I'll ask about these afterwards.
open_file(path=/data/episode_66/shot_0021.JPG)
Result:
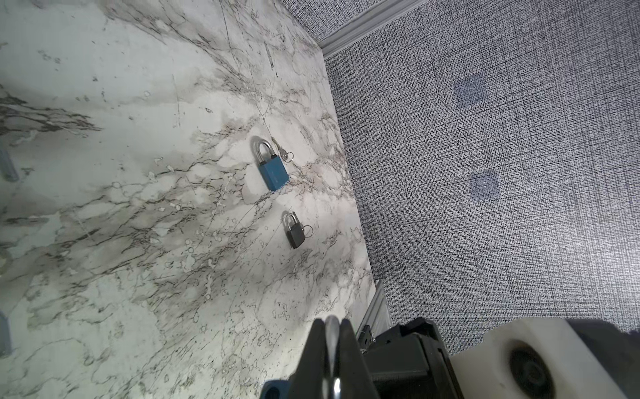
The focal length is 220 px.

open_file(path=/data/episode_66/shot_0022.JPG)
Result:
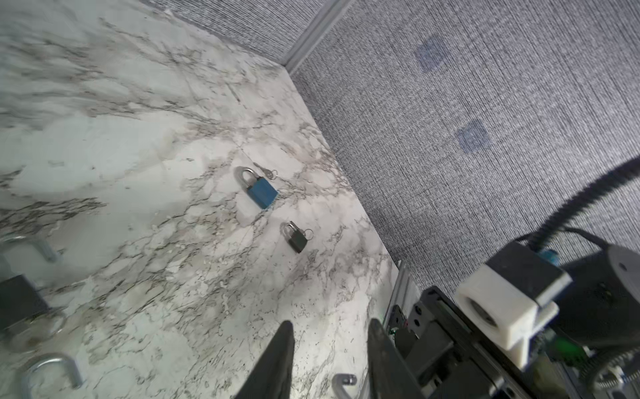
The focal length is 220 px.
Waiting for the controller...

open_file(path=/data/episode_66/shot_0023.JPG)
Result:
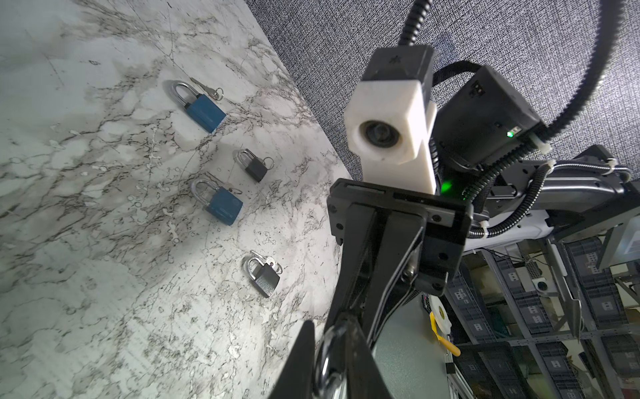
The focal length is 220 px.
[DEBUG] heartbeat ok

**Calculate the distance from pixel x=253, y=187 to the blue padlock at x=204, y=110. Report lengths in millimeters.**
around 118 mm

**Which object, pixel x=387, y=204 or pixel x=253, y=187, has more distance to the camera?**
pixel x=253, y=187

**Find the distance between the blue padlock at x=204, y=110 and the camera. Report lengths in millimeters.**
around 310 mm

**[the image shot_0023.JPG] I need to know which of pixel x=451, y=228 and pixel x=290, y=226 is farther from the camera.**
pixel x=290, y=226

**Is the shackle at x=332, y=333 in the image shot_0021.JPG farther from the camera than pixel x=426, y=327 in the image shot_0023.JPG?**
nope

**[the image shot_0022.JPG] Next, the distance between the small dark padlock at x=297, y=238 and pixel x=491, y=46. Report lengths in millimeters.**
around 626 mm

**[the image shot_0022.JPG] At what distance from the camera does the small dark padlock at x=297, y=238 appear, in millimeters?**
around 396 mm

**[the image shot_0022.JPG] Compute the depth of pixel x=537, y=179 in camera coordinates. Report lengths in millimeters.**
around 561 mm

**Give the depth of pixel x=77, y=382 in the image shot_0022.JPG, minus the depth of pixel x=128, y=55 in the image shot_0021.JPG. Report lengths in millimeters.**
-39 mm

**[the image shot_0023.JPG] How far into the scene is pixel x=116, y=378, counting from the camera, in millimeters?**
around 166 mm

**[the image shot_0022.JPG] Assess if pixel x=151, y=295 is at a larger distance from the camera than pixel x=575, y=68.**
nope

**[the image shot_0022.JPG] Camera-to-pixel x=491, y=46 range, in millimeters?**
around 540 mm

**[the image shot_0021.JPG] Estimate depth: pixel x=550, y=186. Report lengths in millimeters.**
around 544 mm

